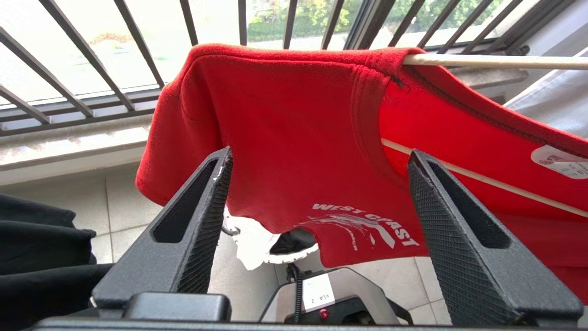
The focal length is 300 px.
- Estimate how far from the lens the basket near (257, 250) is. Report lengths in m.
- 0.902 meters
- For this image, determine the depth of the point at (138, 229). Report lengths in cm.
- 125.8 centimeters
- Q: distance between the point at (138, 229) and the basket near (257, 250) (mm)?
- 650 millimeters
